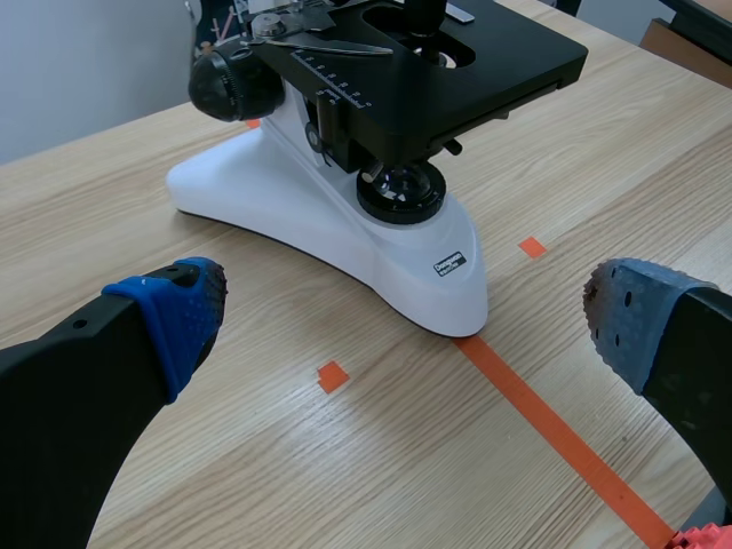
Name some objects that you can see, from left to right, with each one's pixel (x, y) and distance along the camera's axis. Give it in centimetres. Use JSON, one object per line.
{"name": "orange tape strip", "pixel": [332, 376], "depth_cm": 32.5}
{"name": "orange tape strip", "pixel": [531, 246], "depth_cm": 40.7}
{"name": "orange tape strip", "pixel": [645, 523], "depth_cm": 27.1}

